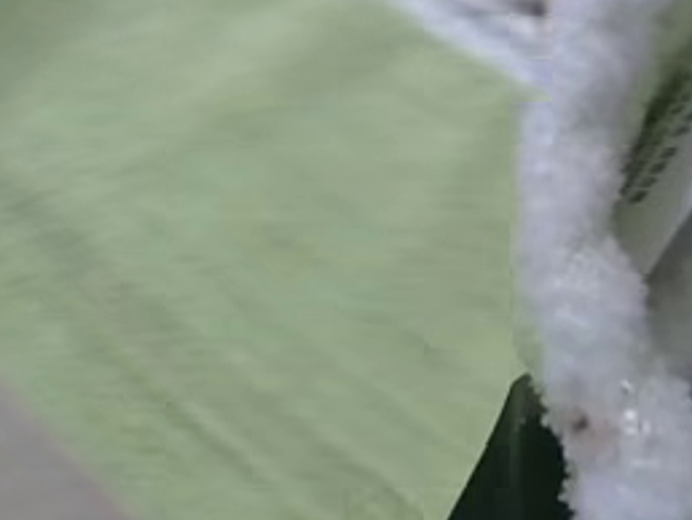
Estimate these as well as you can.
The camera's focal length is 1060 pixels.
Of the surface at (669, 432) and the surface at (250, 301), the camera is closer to the surface at (669, 432).
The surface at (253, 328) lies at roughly 7 in from the camera.
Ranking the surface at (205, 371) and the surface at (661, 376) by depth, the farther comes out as the surface at (205, 371).
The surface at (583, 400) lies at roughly 3 in from the camera.
